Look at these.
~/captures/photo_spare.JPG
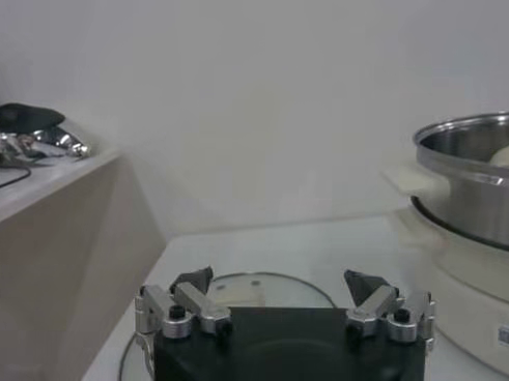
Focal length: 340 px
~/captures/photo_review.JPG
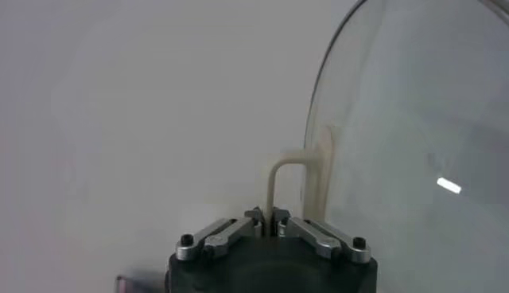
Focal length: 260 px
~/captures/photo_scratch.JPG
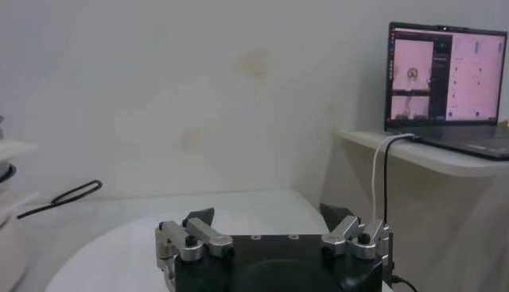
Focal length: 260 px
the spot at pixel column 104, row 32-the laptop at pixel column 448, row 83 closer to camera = The spot at pixel column 104, row 32
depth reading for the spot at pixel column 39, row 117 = 56 cm
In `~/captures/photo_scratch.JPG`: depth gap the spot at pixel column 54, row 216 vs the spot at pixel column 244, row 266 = 41 cm
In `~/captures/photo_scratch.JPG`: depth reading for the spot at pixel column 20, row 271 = 35 cm
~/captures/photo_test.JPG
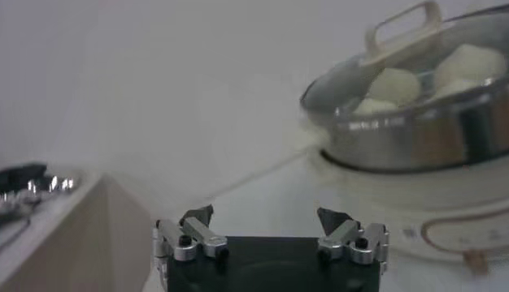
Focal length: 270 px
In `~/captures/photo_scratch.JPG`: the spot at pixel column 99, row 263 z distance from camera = 37 cm
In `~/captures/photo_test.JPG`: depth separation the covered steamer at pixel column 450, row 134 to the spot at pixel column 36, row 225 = 28 cm
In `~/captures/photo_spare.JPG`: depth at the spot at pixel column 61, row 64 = 67 cm
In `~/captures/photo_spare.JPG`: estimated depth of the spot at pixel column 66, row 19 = 65 cm
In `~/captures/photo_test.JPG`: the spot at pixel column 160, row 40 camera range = 59 cm
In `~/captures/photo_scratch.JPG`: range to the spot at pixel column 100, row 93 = 58 cm
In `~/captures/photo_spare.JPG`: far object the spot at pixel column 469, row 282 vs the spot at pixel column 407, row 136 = The spot at pixel column 407, row 136
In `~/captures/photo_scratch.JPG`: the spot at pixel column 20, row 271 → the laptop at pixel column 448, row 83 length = 96 cm
